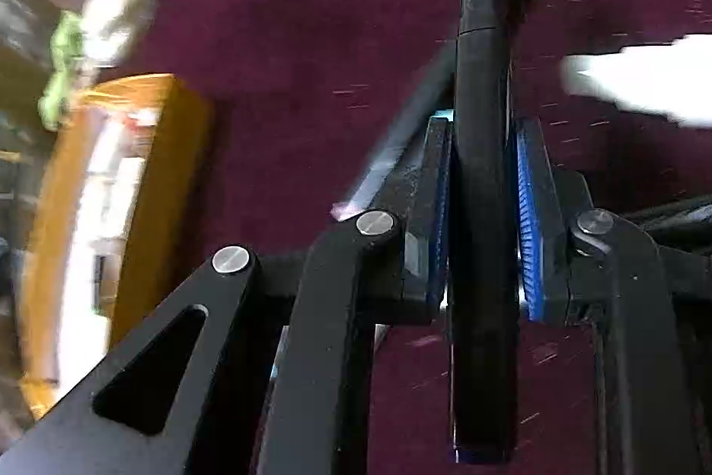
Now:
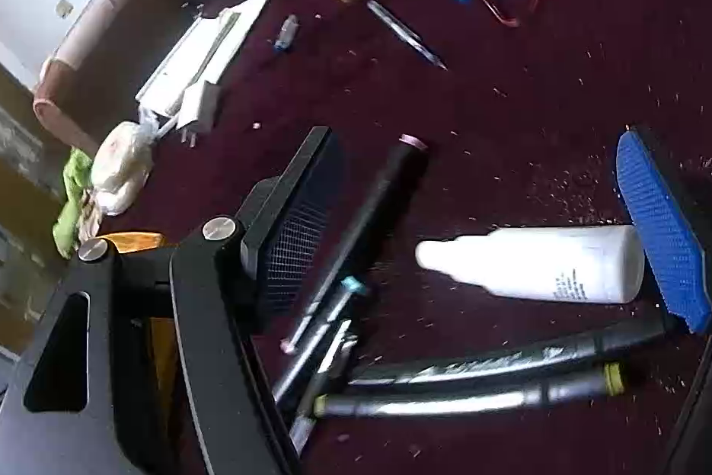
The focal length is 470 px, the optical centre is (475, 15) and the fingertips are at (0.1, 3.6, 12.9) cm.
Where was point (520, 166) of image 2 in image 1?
out of view
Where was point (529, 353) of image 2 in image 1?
out of view
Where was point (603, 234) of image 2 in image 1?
out of view
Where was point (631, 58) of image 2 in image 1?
out of view
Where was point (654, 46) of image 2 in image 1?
out of view
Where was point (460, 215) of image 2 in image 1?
[601, 29]
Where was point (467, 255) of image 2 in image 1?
[641, 71]
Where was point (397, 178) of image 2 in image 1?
out of view
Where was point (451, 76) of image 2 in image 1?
out of view
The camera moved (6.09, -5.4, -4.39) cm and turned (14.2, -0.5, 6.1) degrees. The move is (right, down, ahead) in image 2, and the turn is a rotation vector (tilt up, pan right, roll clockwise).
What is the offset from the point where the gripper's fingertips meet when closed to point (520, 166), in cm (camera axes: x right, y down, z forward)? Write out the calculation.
Same point in image 1: out of view, so can't triangulate
Estimated depth ≈ 22.0 cm
Right of the camera ≈ 2.2 cm
Down from the camera ≈ 7.4 cm
From the fingertips = (right, down, depth) − fingertips = (2.2, 7.4, 22.0) − (0.1, 3.6, 12.9) = (2.1, 3.8, 9.1) cm
Would the fingertips close on that exact spot? no
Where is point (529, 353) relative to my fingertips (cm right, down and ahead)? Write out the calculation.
Same point in image 1: out of view, so can't triangulate
Estimated depth ≈ 13.9 cm
Right of the camera ≈ 2.0 cm
Down from the camera ≈ 12.4 cm
From the fingertips = (right, down, depth) − fingertips = (2.0, 12.4, 13.9) − (0.1, 3.6, 12.9) = (1.9, 8.8, 1.0) cm
Would the fingertips close on that exact spot? no
